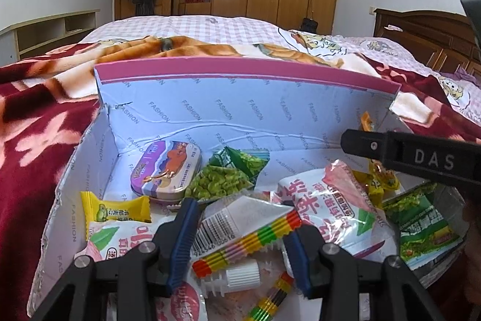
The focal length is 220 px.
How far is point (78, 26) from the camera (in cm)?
131.6
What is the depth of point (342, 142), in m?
0.158
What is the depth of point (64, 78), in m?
0.274
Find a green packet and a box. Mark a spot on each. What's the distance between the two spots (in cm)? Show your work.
Green packet: pixel (250, 162), depth ≈ 15.8 cm
Box: pixel (277, 106), depth ≈ 18.5 cm
Offset across the image ≈ 5.1 cm
Depth offset = 18.5 - 15.8 = 2.7 cm
Total distance = √(offset across the image² + depth offset²) = √(5.1² + 2.7²) = 5.8 cm
